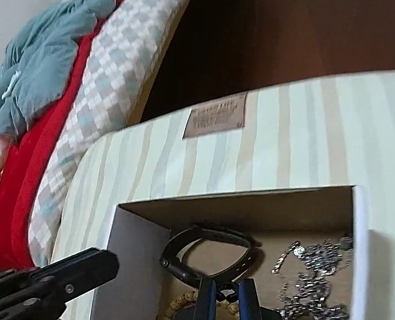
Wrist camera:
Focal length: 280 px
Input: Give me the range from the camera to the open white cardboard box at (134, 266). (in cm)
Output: Approximately 21.5 cm.
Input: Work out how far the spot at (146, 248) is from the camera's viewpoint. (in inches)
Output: Looks like 9.1 in.
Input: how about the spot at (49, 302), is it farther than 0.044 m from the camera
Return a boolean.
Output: true
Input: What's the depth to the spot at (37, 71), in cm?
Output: About 61.3 cm.
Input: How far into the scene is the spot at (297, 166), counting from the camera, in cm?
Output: Estimated at 22.1 cm.
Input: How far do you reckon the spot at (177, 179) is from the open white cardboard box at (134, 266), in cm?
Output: It comes to 10.7 cm.
